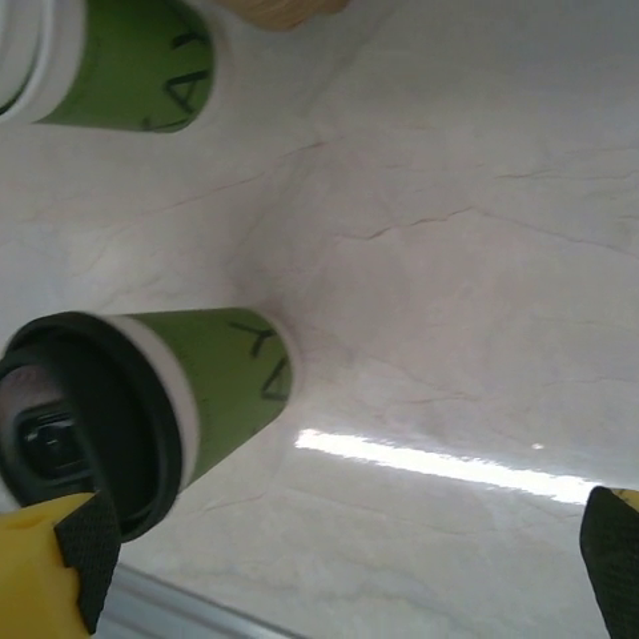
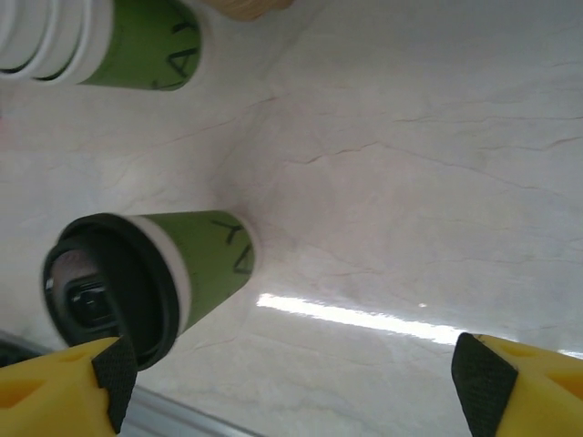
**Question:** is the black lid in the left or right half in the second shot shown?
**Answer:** Left

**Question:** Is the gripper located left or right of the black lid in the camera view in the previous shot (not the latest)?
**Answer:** Right

